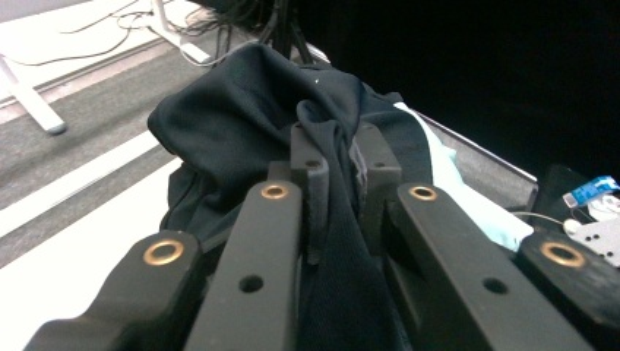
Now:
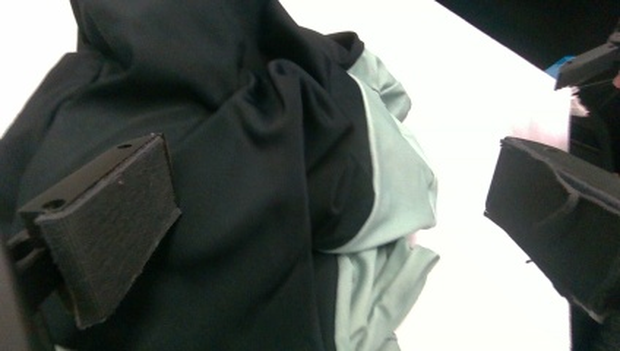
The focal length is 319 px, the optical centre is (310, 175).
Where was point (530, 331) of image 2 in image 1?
out of view
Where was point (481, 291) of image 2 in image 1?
out of view
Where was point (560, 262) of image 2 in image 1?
on the gripper
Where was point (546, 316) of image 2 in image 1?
out of view
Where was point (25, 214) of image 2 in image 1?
on the gripper
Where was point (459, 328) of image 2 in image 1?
out of view
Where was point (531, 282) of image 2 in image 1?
out of view
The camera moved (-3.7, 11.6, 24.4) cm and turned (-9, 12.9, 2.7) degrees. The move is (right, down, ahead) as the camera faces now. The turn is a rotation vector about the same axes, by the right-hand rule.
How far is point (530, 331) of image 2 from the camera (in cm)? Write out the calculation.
Match in image 1: out of view, so can't triangulate
Depth by eye ≈ 21.6 cm
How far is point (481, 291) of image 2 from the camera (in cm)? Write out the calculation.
Match in image 1: out of view, so can't triangulate
Depth by eye ≈ 21.9 cm
